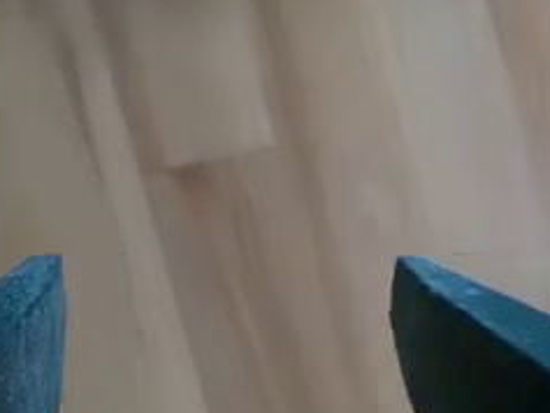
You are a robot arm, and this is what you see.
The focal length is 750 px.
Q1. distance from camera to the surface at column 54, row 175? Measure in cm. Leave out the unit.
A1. 19.9

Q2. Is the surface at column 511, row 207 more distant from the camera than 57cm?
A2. no

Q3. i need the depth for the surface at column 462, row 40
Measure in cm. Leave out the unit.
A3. 25.6

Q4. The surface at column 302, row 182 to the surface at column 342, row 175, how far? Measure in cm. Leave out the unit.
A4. 1.4

